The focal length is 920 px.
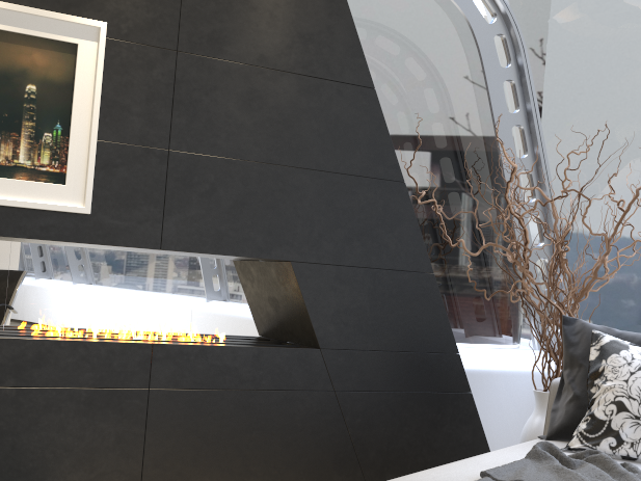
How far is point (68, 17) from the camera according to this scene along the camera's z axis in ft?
12.5

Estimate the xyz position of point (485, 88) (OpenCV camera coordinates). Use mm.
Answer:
(1066, -979, 5911)

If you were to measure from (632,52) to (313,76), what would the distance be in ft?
7.36

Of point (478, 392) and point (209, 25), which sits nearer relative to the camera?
point (209, 25)

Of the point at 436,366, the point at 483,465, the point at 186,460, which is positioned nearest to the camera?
the point at 483,465

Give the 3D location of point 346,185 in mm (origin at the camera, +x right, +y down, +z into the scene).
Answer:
(125, -263, 4400)

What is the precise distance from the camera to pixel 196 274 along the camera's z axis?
446cm

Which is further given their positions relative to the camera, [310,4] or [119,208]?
[310,4]

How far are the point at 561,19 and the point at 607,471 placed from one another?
135 inches

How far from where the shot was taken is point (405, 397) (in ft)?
14.9

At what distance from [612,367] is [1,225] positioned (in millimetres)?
2554

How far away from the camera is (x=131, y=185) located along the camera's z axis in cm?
394

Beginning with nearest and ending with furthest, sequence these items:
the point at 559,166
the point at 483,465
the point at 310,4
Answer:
1. the point at 483,465
2. the point at 310,4
3. the point at 559,166

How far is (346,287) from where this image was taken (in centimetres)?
439

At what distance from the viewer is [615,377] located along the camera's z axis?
12.3ft

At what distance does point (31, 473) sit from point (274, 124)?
71.6 inches

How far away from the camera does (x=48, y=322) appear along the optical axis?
3961mm

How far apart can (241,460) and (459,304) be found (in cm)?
215

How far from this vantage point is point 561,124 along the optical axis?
589 centimetres

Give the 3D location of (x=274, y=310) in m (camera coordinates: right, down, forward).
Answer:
(-0.23, 0.35, 4.64)

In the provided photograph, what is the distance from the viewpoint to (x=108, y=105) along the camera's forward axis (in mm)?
3903

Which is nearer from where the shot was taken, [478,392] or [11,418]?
[11,418]

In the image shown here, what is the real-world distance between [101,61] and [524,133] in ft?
10.2
